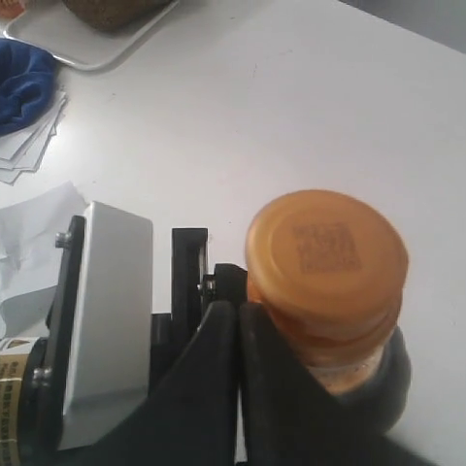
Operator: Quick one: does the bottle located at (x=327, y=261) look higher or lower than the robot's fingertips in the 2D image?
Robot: higher
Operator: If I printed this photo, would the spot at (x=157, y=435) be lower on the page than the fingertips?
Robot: yes
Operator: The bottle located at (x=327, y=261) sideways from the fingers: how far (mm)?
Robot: right 24
